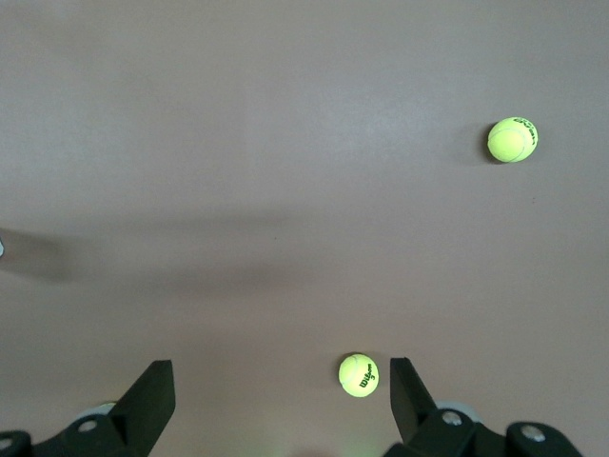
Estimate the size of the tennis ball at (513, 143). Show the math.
Physical size ≈ 6.6 cm
Opposite edges: (513, 117), (513, 162)
Size in the image = 162 - 117 = 45 px
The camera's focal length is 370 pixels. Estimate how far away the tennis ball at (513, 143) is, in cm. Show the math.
Distance = focal length × physical size / size in the image = 370 × 6.6 / 45 = 54.3 cm
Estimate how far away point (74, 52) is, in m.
0.58
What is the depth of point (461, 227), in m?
0.62
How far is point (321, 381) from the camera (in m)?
0.68
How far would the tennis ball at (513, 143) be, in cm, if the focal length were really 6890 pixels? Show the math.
Distance = focal length × physical size / size in the image = 6890 × 6.6 / 45 = 1010.5 cm
